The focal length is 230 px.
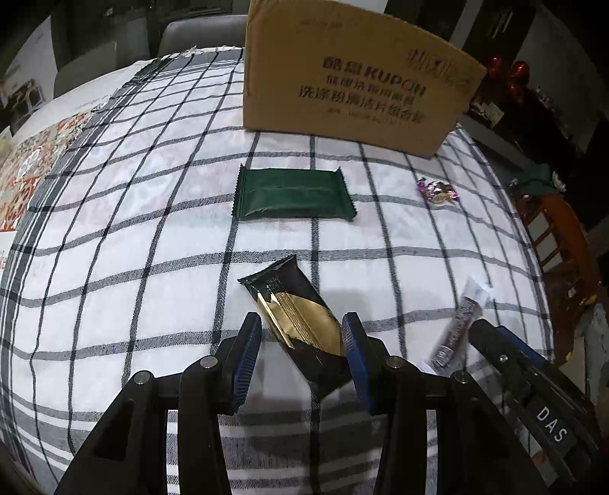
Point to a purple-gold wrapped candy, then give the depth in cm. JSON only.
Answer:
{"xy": [437, 190], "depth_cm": 20.1}

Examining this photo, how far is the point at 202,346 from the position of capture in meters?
0.125

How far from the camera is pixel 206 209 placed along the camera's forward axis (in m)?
0.167

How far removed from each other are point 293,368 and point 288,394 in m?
0.017

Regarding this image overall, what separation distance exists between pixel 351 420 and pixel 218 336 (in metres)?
0.097

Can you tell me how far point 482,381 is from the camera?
0.444 ft

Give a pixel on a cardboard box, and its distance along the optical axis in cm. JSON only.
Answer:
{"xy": [342, 76], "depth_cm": 15.9}

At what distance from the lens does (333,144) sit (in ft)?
0.742

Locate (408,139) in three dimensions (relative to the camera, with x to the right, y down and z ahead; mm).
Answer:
(122, -137, 223)

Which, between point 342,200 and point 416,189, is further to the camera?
point 416,189

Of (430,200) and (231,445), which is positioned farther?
(430,200)

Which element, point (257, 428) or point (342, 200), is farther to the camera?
point (342, 200)

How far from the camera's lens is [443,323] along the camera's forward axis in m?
0.155

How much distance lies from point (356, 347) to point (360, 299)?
6.7 cm

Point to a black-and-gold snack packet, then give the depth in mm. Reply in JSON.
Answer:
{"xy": [297, 315], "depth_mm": 131}

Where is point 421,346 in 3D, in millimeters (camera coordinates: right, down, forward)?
(86, 63, 145)

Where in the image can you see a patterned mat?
[26,168]

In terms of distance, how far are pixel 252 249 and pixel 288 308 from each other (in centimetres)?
5.1

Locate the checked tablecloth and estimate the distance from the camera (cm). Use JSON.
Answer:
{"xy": [152, 228], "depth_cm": 15.3}

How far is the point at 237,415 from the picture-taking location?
11.0cm

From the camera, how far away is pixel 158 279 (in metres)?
0.138

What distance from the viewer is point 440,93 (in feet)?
0.522

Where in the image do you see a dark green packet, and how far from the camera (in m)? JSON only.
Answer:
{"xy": [293, 194], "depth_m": 0.172}
